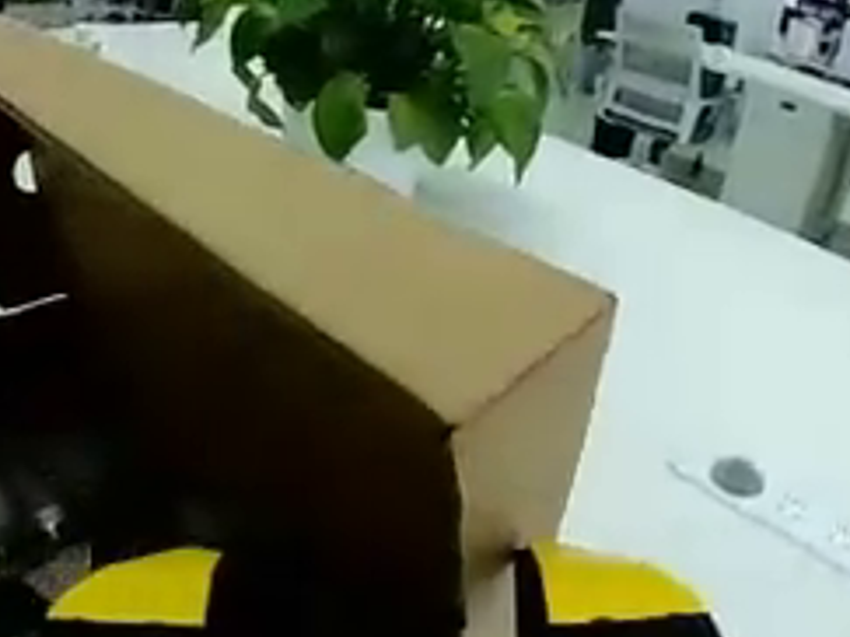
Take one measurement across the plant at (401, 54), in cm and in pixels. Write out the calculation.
Physical span: about 35.5 cm
Endpoints: (187, 11), (550, 84)
Span in pixels = sqrt((550 - 187)^2 + (84 - 11)^2) = 370 px
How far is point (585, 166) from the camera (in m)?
1.051
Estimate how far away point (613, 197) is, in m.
0.939
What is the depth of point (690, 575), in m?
0.349
